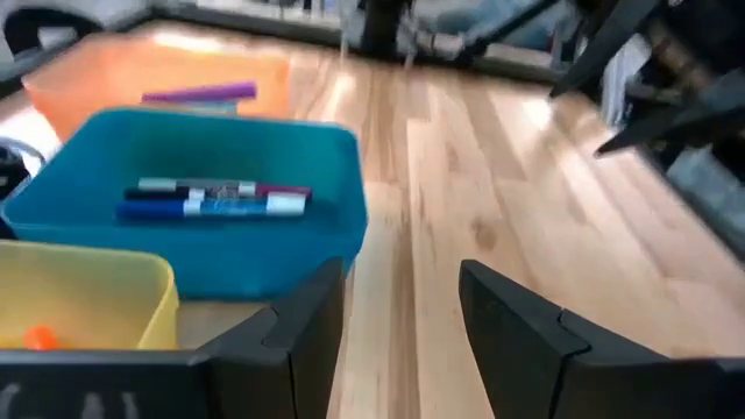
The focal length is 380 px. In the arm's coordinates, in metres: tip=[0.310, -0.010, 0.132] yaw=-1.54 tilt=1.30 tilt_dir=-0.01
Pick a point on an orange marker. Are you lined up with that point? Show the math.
Orange marker: at (40, 335)
Where the gripper would land if lowered vertically: below the picture
Offset right in the picture ≈ -0.173 m
Offset up in the picture ≈ 0.043 m
Picture right, in the arm's axes = (cos(yaw), sin(yaw)) = (cos(-1.54), sin(-1.54)) = (0.031, -1.000)
Picture up, in the arm's axes = (-sin(yaw), cos(yaw)) = (1.000, 0.031)
Move = offset right × picture right + offset up × picture up = -0.173 × (0.031, -1.000) + 0.043 × (1.000, 0.031) = (0.038, 0.174) m
New position = tip + move = (0.310, -0.010) + (0.038, 0.174) = (0.348, 0.164) m
Distance to move = √(0.038² + 0.174²) = 0.178 m
Lined up (within 0.02 m)? 0.178 ≥ 0.02, so no
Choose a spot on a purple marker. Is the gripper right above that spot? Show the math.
Purple marker: at (236, 91)
Where the gripper would land if lowered vertically: below the picture
Offset right in the picture ≈ -0.147 m
Offset up in the picture ≈ 0.309 m
Picture right, in the arm's axes = (cos(yaw), sin(yaw)) = (cos(-1.54), sin(-1.54)) = (0.031, -1.000)
Picture up, in the arm's axes = (-sin(yaw), cos(yaw)) = (1.000, 0.031)
Move = offset right × picture right + offset up × picture up = -0.147 × (0.031, -1.000) + 0.309 × (1.000, 0.031) = (0.304, 0.157) m
New position = tip + move = (0.310, -0.010) + (0.304, 0.157) = (0.614, 0.147) m
Distance to move = √(0.304² + 0.157²) = 0.342 m
Lined up (within 0.02 m)? 0.342 ≥ 0.02, so no
